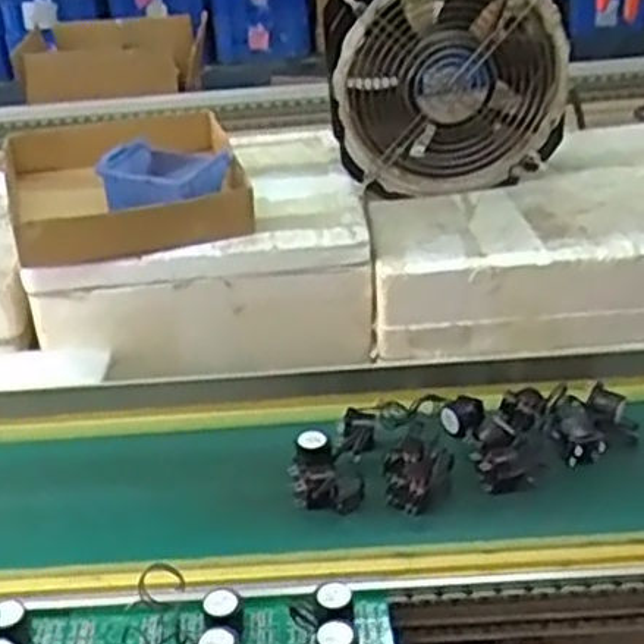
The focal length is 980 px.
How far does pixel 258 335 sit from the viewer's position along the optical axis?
0.91m

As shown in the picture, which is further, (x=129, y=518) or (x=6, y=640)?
(x=129, y=518)

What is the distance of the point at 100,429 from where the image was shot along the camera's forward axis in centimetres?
77.6

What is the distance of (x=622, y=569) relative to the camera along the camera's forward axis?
617 mm

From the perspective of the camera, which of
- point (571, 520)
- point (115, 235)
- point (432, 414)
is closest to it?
point (571, 520)

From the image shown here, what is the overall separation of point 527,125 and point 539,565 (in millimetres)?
444

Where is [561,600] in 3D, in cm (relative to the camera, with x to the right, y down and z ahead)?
(15.1, 17.7, 62.4)

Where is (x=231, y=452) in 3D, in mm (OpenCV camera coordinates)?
(-69, 99, 739)

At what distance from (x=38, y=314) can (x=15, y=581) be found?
32.1 cm

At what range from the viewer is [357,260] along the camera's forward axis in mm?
865

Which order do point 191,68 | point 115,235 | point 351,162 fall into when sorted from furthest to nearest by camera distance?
point 191,68 → point 351,162 → point 115,235

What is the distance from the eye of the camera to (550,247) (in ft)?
2.78

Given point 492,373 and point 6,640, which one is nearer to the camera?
point 6,640

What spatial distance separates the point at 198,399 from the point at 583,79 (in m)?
0.76

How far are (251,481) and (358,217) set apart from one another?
0.916 ft

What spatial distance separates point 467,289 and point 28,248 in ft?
1.25

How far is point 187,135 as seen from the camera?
995 mm

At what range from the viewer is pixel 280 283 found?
877 millimetres

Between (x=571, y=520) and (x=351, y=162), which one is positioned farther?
(x=351, y=162)

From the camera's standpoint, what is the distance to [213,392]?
0.78 meters

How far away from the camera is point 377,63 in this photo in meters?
0.93

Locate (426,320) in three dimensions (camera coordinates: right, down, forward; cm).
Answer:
(9.2, -0.1, 87.4)

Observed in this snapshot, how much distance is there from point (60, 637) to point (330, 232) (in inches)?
16.56
